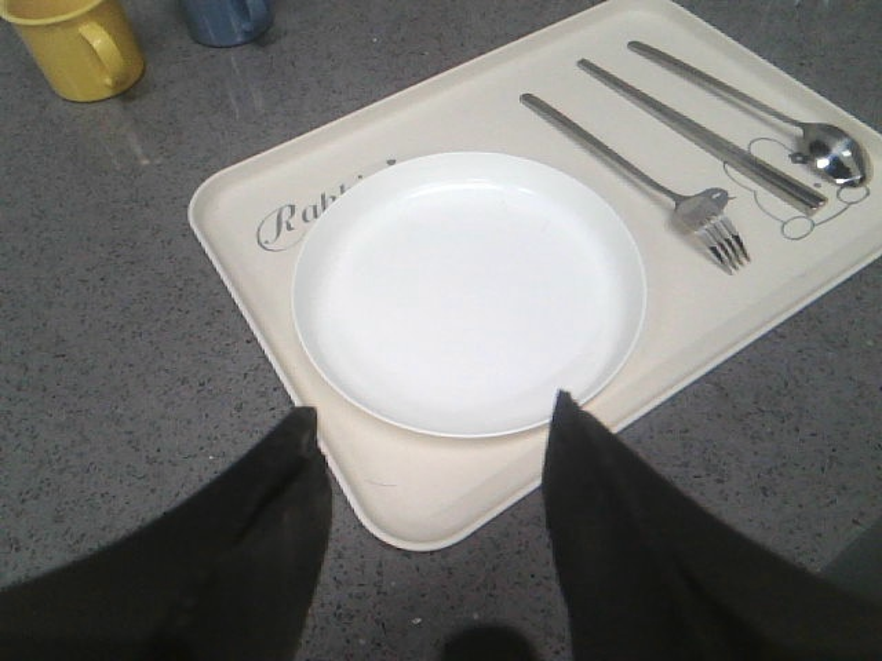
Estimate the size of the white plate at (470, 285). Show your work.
Physical span ≈ 18.2 cm
Opposite edges: (292, 294), (645, 294)
Span in pixels = 645 − 292 = 353 px
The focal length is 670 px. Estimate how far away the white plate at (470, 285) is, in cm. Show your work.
Distance = focal length × physical span / span in pixels = 670 × 18.2 / 353 = 34.5 cm
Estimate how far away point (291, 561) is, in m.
0.095
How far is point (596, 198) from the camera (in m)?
0.383
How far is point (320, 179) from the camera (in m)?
0.425
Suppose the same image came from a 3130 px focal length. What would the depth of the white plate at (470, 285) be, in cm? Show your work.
Distance = focal length × physical span / span in pixels = 3130 × 18.2 / 353 = 161.4 cm
